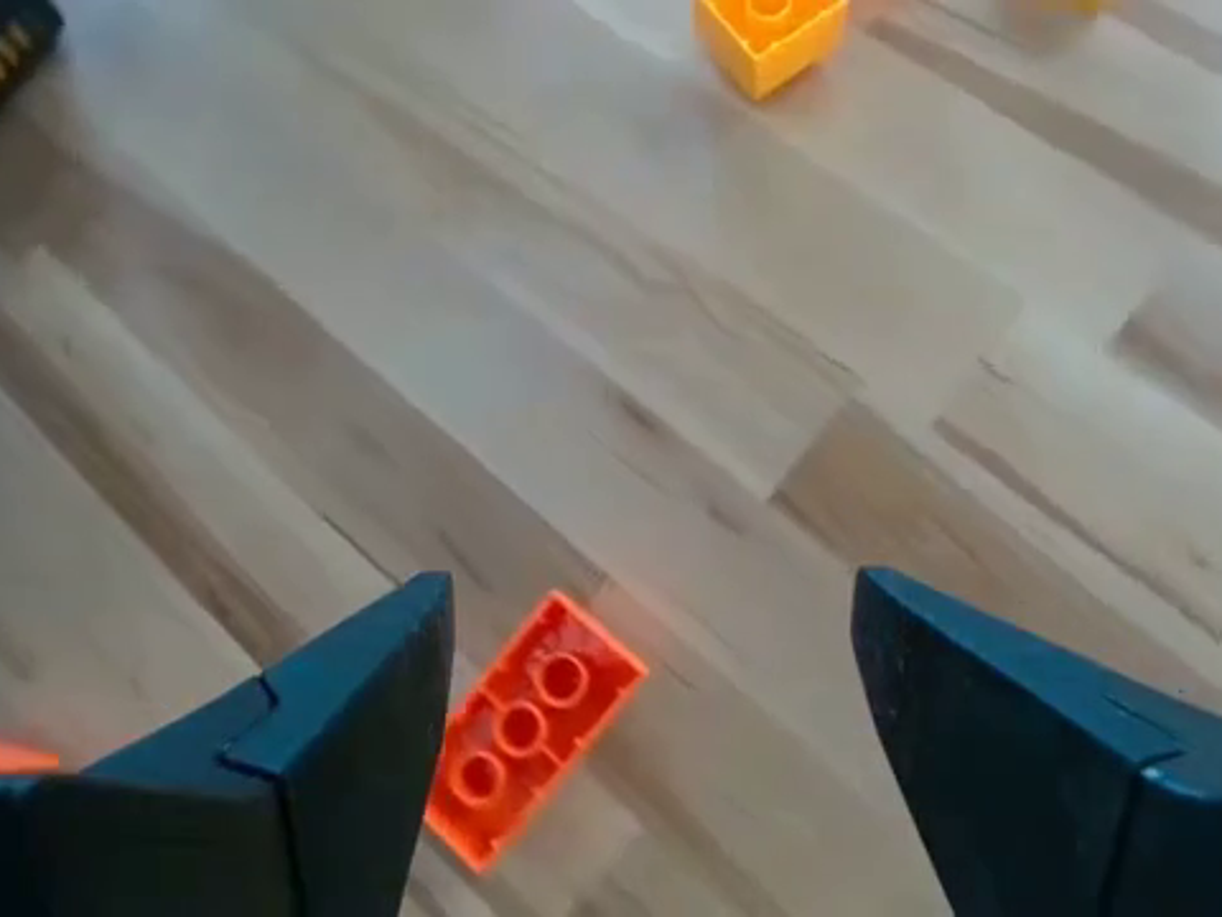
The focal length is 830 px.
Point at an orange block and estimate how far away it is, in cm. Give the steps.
Position in the image: (528, 727)
Edge pixels: (435, 833), (602, 627)
Size in pixels = √((602 − 435)² + (833 − 627)²) = 265 px
True size ≈ 6.5 cm
Distance = focal length × true size ÷ size in pixels = 830 × 6.5 ÷ 265 = 20.4 cm
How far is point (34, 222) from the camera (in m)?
0.290
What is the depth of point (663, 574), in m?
0.232
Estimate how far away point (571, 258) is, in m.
0.256
